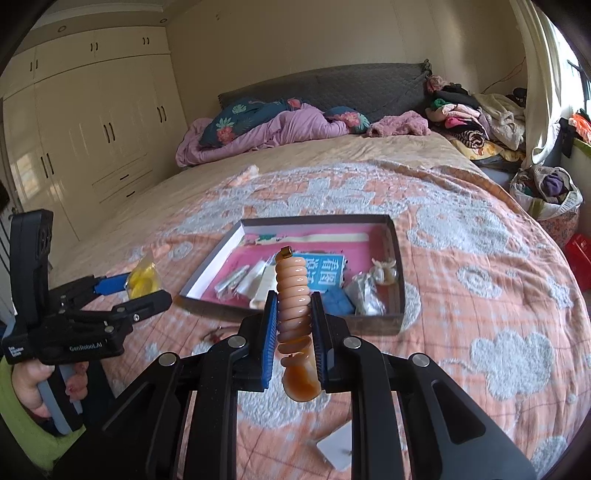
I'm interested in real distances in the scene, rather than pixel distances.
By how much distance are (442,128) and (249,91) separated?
1844 millimetres

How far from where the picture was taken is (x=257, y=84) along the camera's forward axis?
6.221ft

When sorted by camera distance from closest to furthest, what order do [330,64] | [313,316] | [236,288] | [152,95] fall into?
[313,316] → [236,288] → [330,64] → [152,95]

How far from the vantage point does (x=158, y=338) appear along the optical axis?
283mm

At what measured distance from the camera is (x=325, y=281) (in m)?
0.32

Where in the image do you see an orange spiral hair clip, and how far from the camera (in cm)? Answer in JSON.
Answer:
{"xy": [294, 295], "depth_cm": 10.9}

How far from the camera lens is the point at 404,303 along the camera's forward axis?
0.22m

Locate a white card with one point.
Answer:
[340, 449]

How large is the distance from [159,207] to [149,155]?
5.866ft

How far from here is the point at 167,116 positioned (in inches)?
86.48

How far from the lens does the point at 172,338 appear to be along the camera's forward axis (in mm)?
280

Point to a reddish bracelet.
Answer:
(216,334)

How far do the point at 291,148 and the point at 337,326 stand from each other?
53.90 inches

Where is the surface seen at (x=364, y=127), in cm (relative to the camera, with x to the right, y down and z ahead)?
(48.6, -78.4, 135.8)

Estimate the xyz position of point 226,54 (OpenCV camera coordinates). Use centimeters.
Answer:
(-76.3, -215.9, 184.3)

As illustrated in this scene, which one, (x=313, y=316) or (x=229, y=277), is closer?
(x=313, y=316)

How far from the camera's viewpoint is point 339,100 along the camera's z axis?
168.6cm

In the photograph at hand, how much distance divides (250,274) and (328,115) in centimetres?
147.0

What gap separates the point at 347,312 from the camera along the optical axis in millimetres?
244

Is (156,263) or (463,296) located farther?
(156,263)
